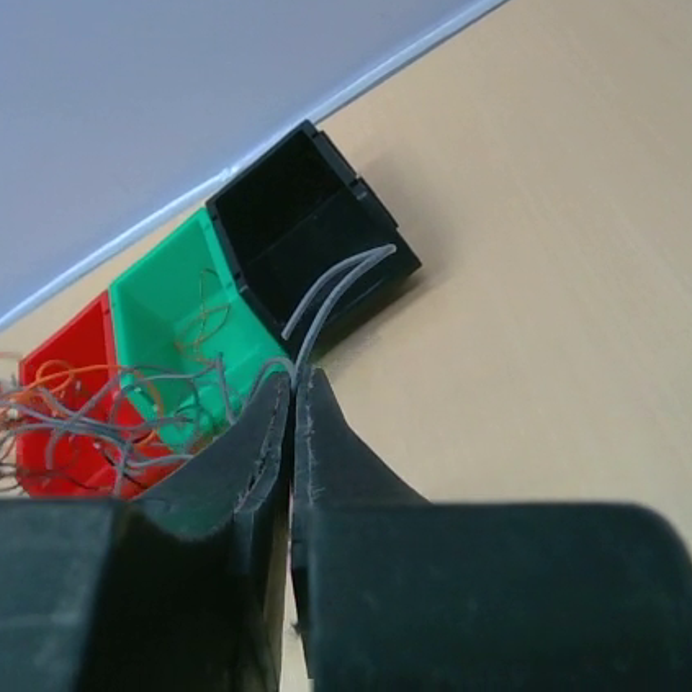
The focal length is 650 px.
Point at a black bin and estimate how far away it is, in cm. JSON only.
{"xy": [296, 213], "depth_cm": 60.9}
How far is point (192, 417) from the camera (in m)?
0.49
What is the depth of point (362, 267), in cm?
47.0
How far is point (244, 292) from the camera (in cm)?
47.7
